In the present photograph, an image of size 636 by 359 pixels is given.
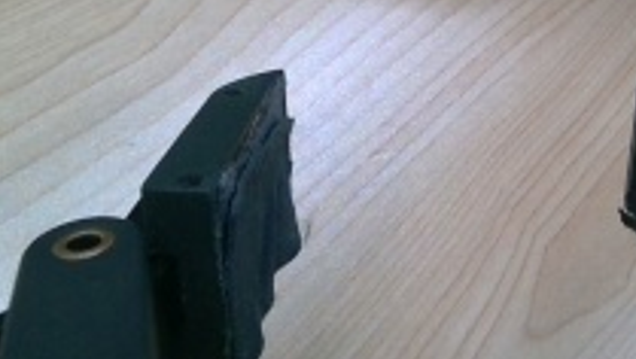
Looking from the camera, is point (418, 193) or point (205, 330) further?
point (418, 193)

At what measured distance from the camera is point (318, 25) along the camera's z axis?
7.24 inches

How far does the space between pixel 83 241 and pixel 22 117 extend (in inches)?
3.78

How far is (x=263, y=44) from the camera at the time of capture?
17.8 cm

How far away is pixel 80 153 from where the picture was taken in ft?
0.52

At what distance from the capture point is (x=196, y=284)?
0.08 meters

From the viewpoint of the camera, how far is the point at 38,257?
0.236 ft

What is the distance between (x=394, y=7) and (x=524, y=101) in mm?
48

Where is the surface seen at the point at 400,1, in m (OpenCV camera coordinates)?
(0.025, -0.053, 0.193)

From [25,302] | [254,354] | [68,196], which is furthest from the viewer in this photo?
[68,196]

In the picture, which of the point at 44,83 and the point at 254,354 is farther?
the point at 44,83

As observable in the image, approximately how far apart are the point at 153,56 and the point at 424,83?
7.2 cm

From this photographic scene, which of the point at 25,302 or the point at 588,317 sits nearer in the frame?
the point at 25,302

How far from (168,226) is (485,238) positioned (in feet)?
0.36

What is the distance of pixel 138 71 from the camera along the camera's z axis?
168 mm

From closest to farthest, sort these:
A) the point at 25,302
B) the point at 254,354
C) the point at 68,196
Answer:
the point at 25,302 < the point at 254,354 < the point at 68,196

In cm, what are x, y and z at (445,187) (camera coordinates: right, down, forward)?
(3.4, 0.2, 17.2)

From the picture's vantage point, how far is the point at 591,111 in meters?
0.19

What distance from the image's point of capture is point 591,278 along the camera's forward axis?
0.17m

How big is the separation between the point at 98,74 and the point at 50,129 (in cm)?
1.8

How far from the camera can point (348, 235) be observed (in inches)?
6.38

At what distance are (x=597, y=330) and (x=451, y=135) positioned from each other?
0.06m

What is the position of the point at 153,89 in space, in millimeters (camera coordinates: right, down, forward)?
(-40, -23, 168)
